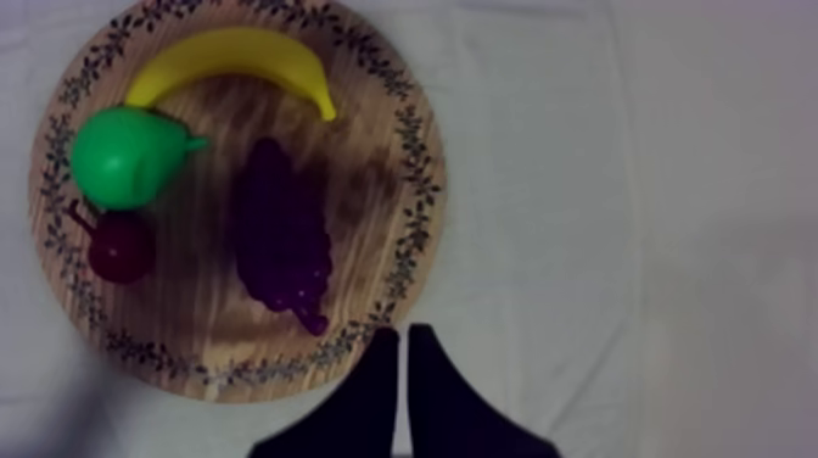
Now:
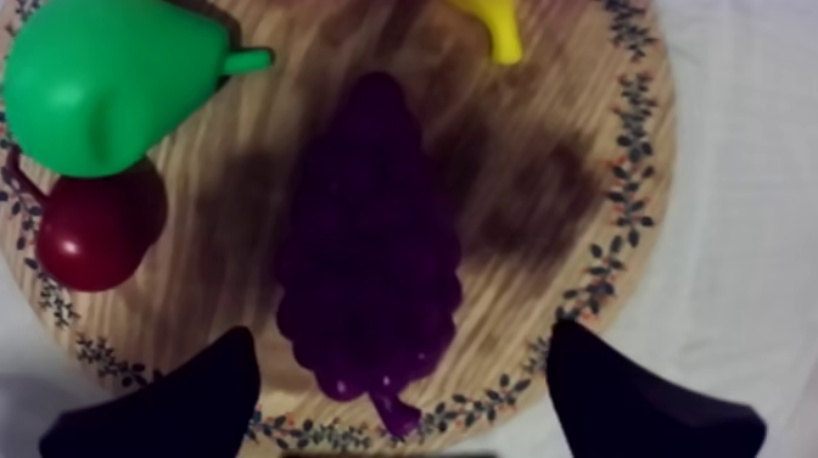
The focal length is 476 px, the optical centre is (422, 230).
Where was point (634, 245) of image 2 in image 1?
[432, 204]
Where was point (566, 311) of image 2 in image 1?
[402, 252]
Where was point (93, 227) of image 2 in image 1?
[128, 238]
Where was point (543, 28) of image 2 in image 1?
[346, 96]
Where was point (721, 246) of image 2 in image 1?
[502, 197]
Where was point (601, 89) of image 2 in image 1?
[386, 121]
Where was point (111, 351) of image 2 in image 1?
[130, 338]
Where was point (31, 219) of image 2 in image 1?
[71, 256]
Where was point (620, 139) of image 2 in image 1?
[404, 146]
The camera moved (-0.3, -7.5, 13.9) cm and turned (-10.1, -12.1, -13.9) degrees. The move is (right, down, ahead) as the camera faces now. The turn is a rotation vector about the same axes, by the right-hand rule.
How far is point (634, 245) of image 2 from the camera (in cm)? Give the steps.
In image 1: (432, 204)
Lens distortion: too large to triangulate
Depth by eye ≈ 19.6 cm
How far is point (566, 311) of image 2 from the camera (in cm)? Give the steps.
In image 1: (402, 252)
Lens distortion: small
Corrected for the turn = (402, 252) rotated by (10.1, 12.1, 13.9) degrees = (508, 175)
Disparity in y = 175 − 311 = -136 px
Pixels from centre = 175 − 230 = -55 px
Depth = (focal length × move down − pixels from centre × move ahead) / disparity = (476 × (-7.5) − (-55) × 13.9) / (-136) = (-3570 − (-764.5)) / (-136) = -2805.5 / (-136) = 20.6 cm
